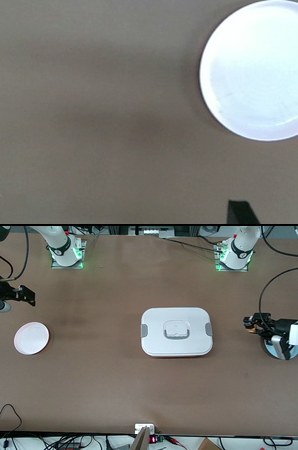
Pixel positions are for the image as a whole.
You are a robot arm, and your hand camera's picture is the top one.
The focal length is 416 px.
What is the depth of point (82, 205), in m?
0.59
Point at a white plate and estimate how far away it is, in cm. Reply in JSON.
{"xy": [272, 72], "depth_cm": 54.6}
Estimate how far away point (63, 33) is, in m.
0.54
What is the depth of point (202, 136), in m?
0.57
